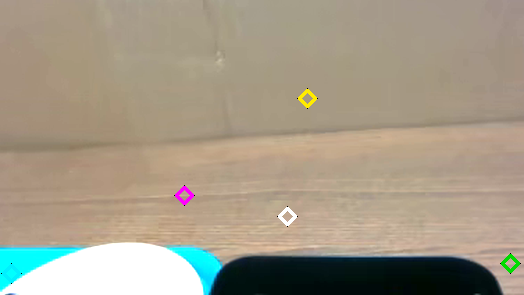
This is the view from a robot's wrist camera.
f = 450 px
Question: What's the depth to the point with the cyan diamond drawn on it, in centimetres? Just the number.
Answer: 41.6

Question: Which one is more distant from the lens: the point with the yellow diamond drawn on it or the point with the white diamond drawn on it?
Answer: point with the yellow diamond drawn on it

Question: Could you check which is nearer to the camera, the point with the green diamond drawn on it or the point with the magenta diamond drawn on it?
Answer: point with the green diamond drawn on it

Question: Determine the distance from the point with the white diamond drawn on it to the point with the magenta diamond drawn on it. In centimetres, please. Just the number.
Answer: 13.5

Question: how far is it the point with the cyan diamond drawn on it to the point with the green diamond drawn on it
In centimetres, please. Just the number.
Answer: 43.7

